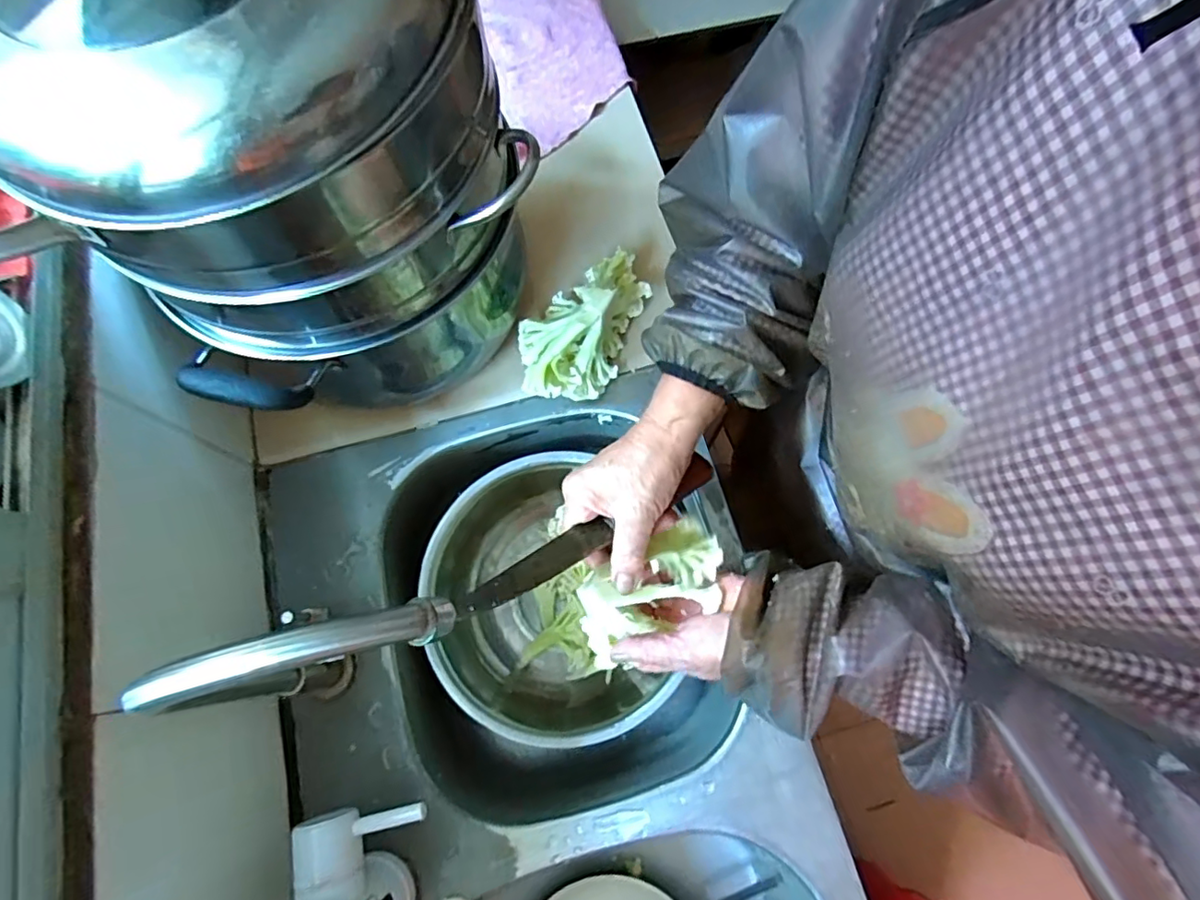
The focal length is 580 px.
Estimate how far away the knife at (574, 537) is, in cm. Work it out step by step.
Edge pixels: (459, 615), (710, 465)
Real size across the view ≈ 21.2 cm
Apparent size = √((710 − 459)² + (615 − 465)²) = 292 px
Distance from the camera = focal length × real size / apparent size = 580 × 21.2 / 292 = 42.1 cm
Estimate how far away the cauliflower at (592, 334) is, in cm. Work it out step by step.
Edge pixels: (522, 388), (651, 287)
Real size across the view ≈ 15.2 cm
Apparent size = √((651 − 522)² + (388 − 287)²) = 164 px
Distance from the camera = focal length × real size / apparent size = 580 × 15.2 / 164 = 53.8 cm
